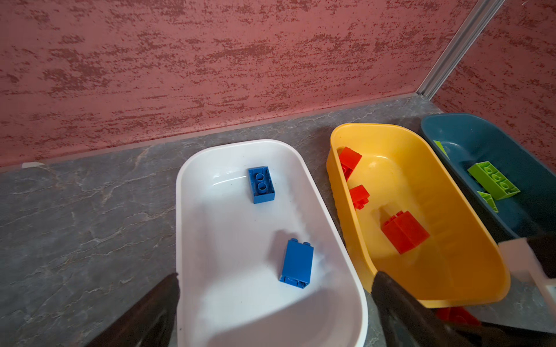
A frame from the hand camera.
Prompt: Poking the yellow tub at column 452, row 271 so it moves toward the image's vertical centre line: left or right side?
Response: right

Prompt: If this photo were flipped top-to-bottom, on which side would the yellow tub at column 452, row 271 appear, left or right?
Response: right

